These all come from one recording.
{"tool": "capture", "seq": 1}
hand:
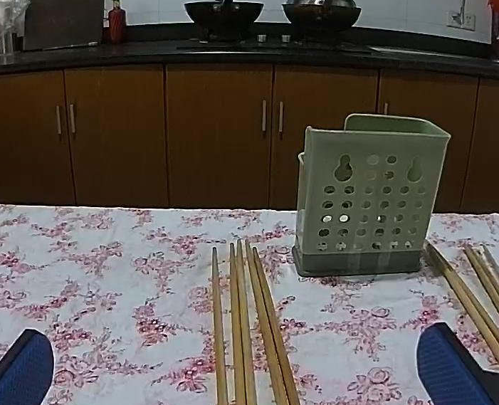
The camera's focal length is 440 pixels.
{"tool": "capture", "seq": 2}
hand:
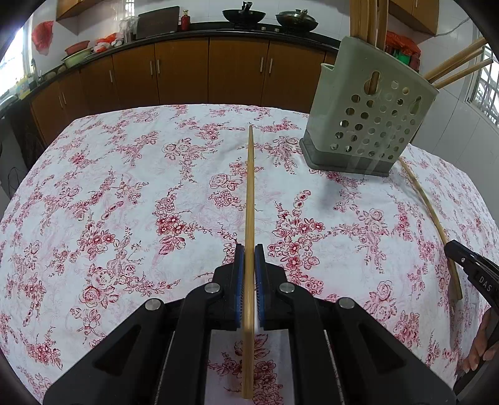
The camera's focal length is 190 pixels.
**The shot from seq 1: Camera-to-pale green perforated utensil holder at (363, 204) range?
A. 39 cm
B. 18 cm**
A

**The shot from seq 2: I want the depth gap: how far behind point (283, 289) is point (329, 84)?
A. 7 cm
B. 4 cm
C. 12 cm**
A

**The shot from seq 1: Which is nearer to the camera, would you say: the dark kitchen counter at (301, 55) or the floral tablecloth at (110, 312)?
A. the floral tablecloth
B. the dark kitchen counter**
A

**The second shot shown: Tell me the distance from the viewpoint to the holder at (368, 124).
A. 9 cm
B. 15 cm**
B

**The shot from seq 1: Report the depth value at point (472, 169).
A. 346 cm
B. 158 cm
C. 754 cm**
B

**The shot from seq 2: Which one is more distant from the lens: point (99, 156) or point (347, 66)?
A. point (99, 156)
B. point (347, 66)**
A

